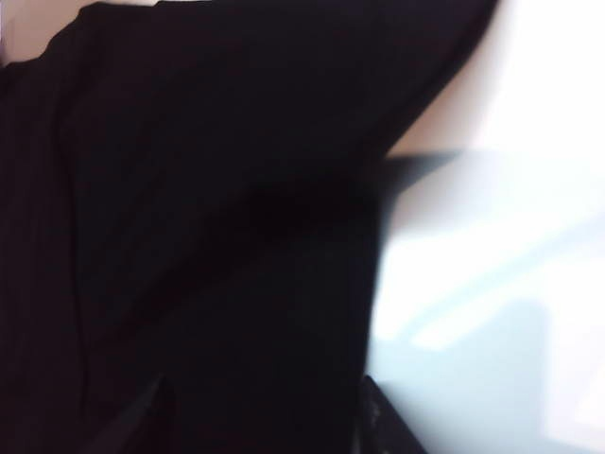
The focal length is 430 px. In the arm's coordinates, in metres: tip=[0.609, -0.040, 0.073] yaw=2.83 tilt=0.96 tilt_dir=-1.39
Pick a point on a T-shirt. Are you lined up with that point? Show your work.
T-shirt: pixel (192, 146)
Spot straight below the gripper: (319, 385)
Offset right in the image ≈ -0.055 m
Offset up in the image ≈ 0.081 m
Image right, in the arm's axes = (cos(yaw), sin(yaw)) = (cos(2.83), sin(2.83)) = (-0.952, 0.307)
Image up, in the arm's axes = (-sin(yaw), cos(yaw)) = (-0.307, -0.952)
Move = offset right * image right + offset up * image up = -0.055 * (-0.952, 0.307) + 0.081 * (-0.307, -0.952) = (0.027, -0.094) m
New position = tip + move = (0.609, -0.040) + (0.027, -0.094) = (0.636, -0.134) m
Distance to move = sqrt(0.027^2 + (-0.094)^2) = 0.098 m
Lined up (within 0.02 m)? 0.098 >= 0.02, so no
